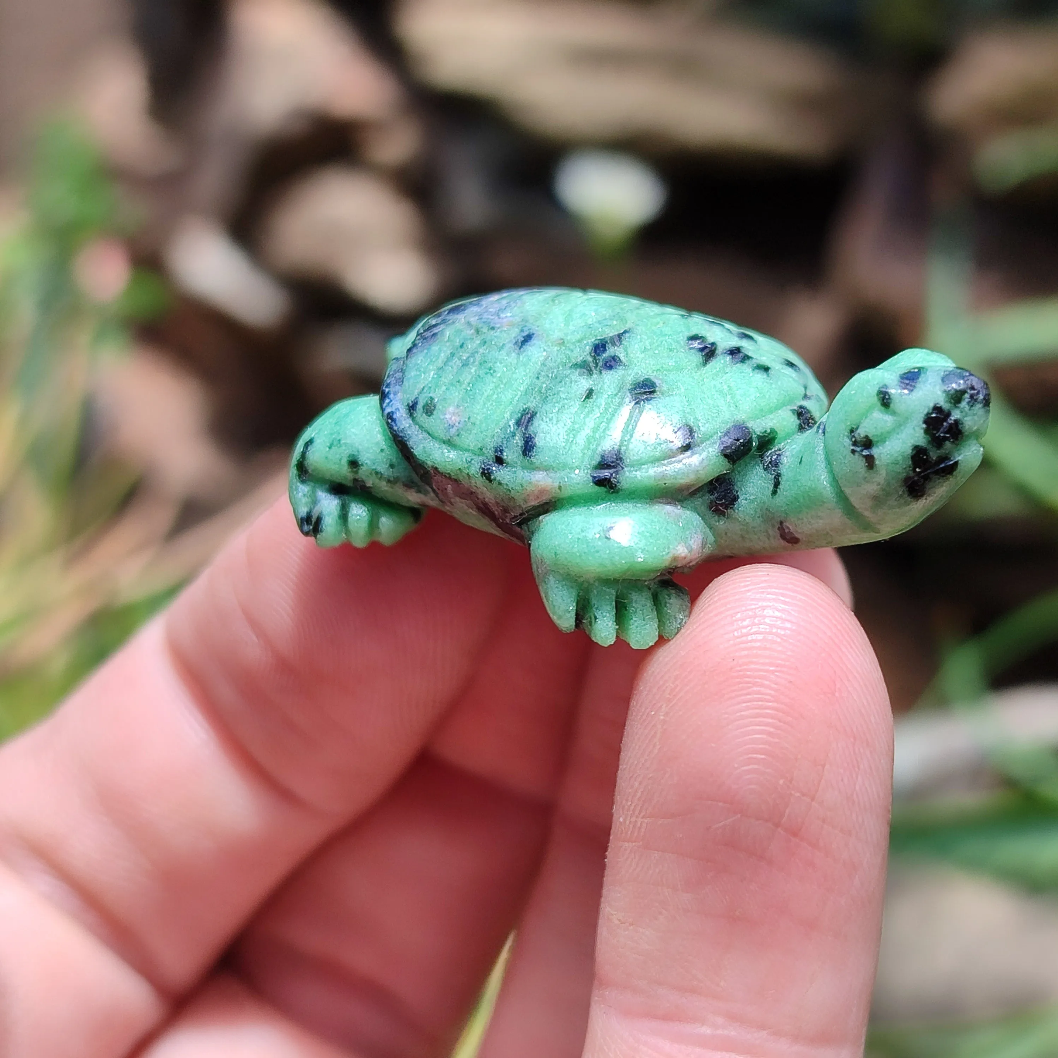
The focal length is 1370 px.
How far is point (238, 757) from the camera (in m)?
0.122
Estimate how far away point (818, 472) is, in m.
0.098
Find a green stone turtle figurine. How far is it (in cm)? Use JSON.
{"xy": [634, 446], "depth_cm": 9.9}
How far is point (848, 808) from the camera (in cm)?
9.3
